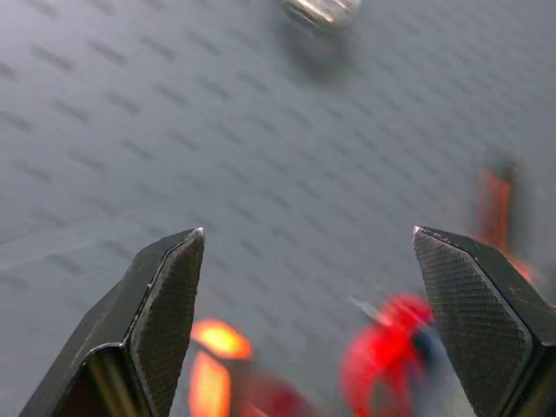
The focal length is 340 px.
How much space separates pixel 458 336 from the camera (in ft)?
0.270

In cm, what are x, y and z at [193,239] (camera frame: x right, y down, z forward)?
(-2.4, 0.8, 9.8)

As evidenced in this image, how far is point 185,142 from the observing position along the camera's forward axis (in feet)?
0.702

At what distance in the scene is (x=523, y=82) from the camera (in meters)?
0.344

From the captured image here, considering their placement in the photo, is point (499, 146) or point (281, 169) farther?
point (499, 146)

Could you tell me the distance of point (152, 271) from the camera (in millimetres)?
75

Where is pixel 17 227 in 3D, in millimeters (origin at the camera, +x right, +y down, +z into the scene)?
(-140, 9, 183)

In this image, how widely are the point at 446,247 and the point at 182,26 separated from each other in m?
0.196

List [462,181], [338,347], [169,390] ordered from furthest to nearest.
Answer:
[462,181] → [338,347] → [169,390]

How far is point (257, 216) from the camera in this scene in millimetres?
240

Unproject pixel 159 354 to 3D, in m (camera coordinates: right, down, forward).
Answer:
(-0.024, 0.030, 0.070)

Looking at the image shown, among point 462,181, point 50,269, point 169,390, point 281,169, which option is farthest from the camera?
point 462,181

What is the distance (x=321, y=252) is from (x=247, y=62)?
5.80 inches

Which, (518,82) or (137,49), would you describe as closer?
(137,49)

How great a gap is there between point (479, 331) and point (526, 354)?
13mm

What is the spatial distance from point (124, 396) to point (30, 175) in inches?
6.62

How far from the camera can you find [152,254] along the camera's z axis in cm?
8.2

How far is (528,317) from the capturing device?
0.202 feet

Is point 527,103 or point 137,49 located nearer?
point 137,49

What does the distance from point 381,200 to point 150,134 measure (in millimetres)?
186

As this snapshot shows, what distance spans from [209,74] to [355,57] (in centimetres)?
11.4

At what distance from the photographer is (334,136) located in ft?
0.851

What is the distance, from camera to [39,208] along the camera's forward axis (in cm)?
18.6
